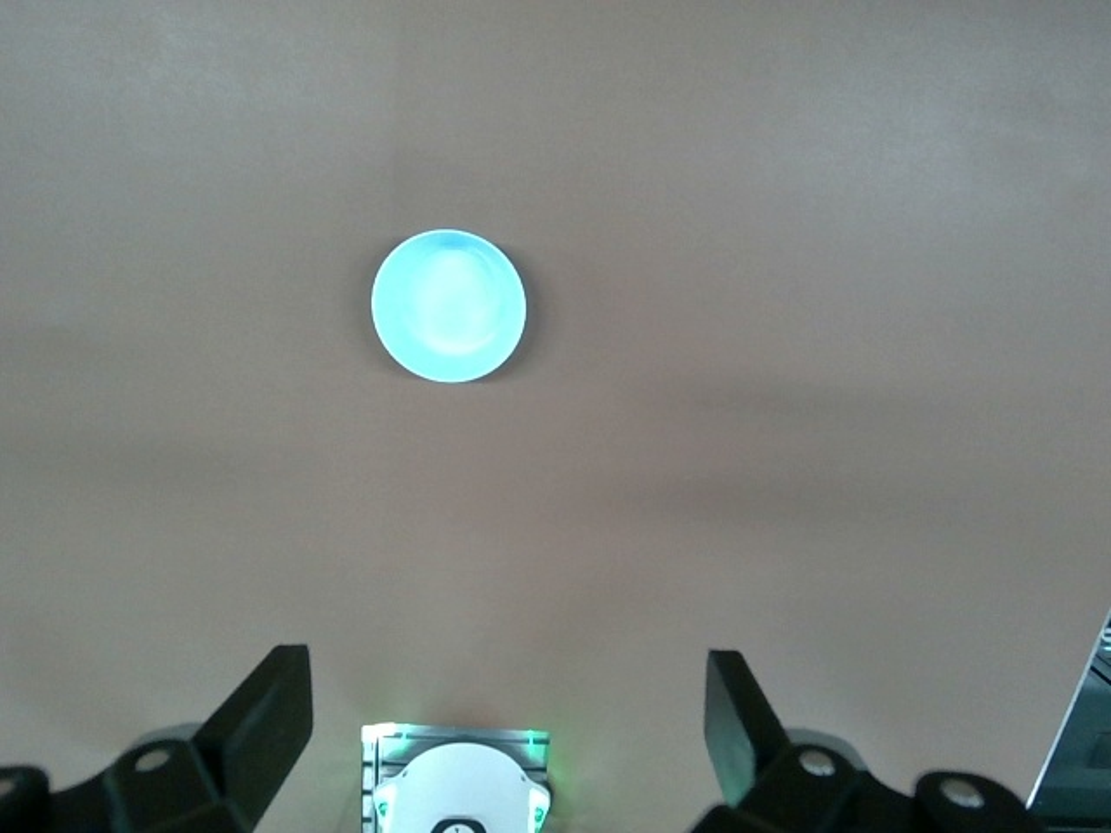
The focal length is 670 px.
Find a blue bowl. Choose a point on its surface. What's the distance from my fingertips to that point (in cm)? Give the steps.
Where the fingertips would meet: pixel (515, 663), depth ~ 16.4 cm
Blue bowl: pixel (448, 294), depth ~ 55.9 cm
Ahead = object depth - fingertip depth = 55.9 - 16.4 = 39.5 cm
Right of the fingertips ~ -8.2 cm
Down from the fingertips ~ -16.4 cm
Total distance = sqrt(ahead**2 + right**2 + down**2) = sqrt(39.5**2 + (-8.2)**2 + (-16.4)**2) = 43.5 cm
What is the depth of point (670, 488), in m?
0.63
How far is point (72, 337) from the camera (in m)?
0.56
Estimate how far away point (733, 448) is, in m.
0.62
